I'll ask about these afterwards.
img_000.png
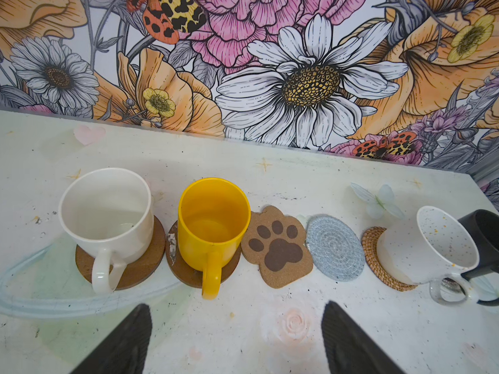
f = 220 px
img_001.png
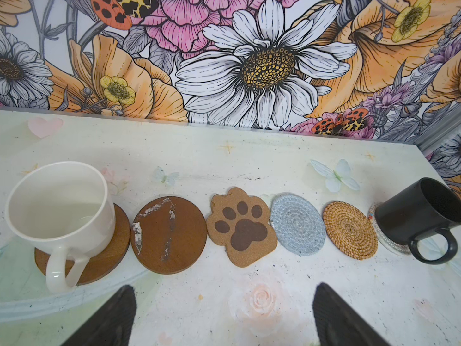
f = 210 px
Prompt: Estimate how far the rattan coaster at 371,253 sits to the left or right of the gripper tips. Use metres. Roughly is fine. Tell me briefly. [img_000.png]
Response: Close to 0.24 m to the right.

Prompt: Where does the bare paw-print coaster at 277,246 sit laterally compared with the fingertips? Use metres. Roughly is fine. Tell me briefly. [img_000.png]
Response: Estimate: 0.07 m to the right.

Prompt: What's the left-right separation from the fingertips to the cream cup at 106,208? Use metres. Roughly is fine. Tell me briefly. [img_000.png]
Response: For the cream cup at 106,208: 0.16 m to the left.

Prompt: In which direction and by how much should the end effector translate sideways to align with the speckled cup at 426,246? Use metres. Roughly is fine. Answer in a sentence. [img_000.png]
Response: That's 0.25 m to the right.

